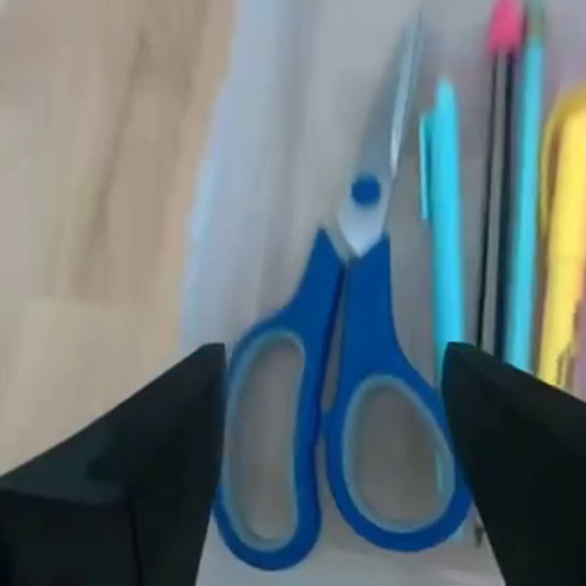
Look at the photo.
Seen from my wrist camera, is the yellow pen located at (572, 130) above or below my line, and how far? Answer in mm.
31 mm up.

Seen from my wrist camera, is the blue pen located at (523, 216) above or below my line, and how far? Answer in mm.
7 mm up.

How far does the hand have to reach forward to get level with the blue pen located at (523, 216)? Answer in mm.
78 mm.

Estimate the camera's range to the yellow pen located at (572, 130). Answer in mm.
183 mm.

